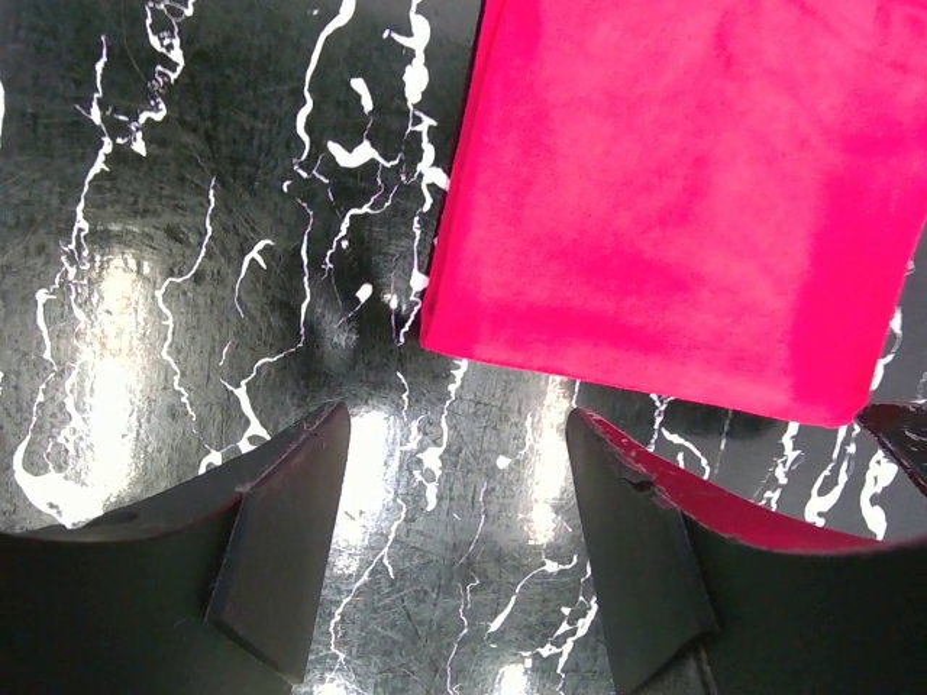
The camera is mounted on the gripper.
State the lateral offset of the crimson cloth at 687,199 with respect to the gripper tips. Report lengths in centimetres.
9.0 centimeters to the right
how much further does the gripper need to advance to be level with the crimson cloth at 687,199
Report lengths in centimetres.
11.1 centimeters
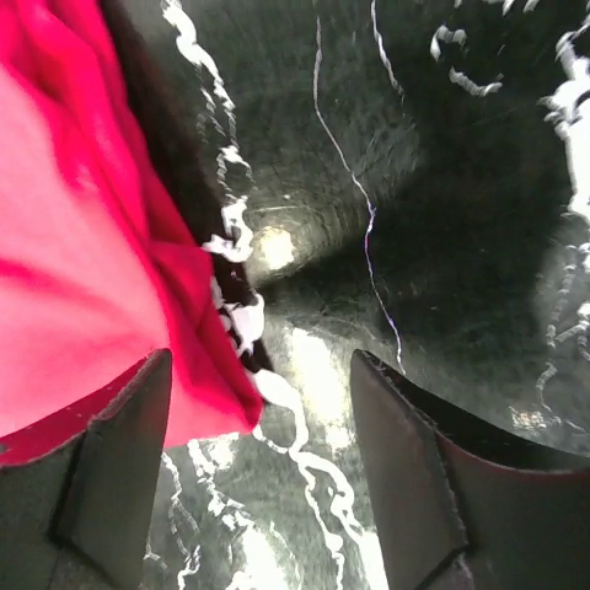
State the lateral offset of the crimson cloth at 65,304 with respect to the gripper tips. Report lengths in centimetres.
7.4 centimeters to the left
how much further does the gripper need to advance to be level with the crimson cloth
Report lengths in centimetres.
3.5 centimeters
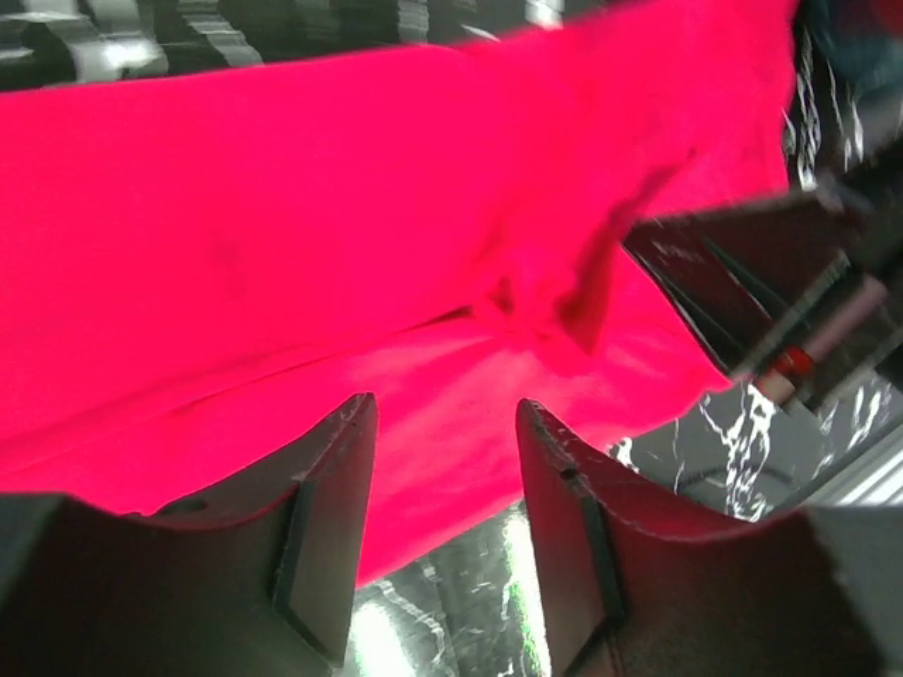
State the lateral offset of the crimson cloth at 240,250 with respect to the gripper tips. Report lengths in centimetres.
7.7 centimeters to the left
how much further does the gripper need to advance to be level with the crimson cloth
Report lengths in centimetres.
7.4 centimeters
